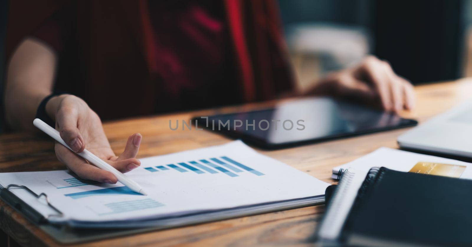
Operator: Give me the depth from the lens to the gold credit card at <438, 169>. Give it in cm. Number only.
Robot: 73.7
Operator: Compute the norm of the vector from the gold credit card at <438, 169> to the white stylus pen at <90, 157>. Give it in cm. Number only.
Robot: 38.8
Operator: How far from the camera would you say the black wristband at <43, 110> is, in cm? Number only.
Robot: 82.7
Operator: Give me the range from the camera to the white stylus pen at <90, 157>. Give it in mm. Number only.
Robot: 715
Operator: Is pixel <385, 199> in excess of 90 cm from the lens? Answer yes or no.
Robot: no
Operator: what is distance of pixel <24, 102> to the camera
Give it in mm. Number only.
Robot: 958
